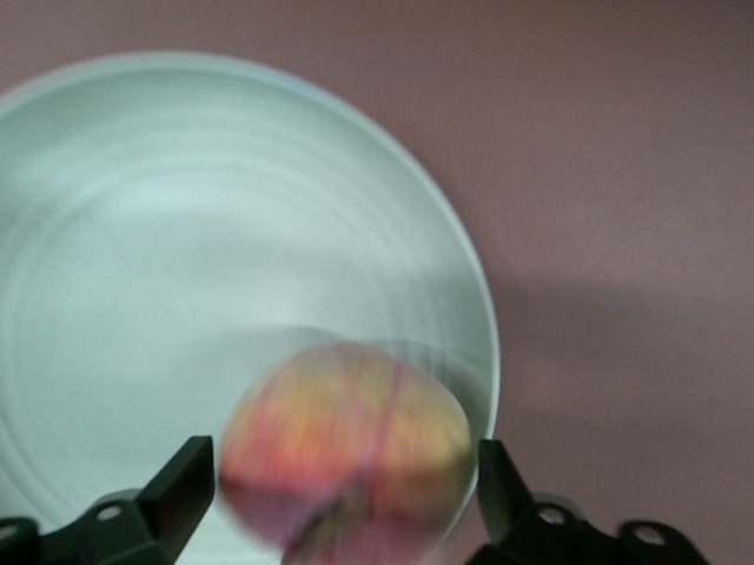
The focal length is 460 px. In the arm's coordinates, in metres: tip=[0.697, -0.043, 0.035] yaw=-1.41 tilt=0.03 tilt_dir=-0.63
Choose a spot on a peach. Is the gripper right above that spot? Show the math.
Peach: pixel (346, 459)
Where the gripper would land: (349, 450)
Error right in the image ≈ 0.001 m
Error up in the image ≈ 0.015 m
Image right, in the arm's axes = (cos(yaw), sin(yaw)) = (cos(-1.41), sin(-1.41)) = (0.160, -0.987)
Image up, in the arm's axes = (-sin(yaw), cos(yaw)) = (0.987, 0.160)
Move = error right · image right + error up · image up = 0.001 · (0.160, -0.987) + 0.015 · (0.987, 0.160) = (0.015, 0.001) m
Target = tip + move = (0.697, -0.043) + (0.015, 0.001) = (0.712, -0.042) m
Length of the move = √(0.015² + 0.001²) = 0.015 m
Lined up (within 0.02 m)? 0.015 < 0.02, so yes
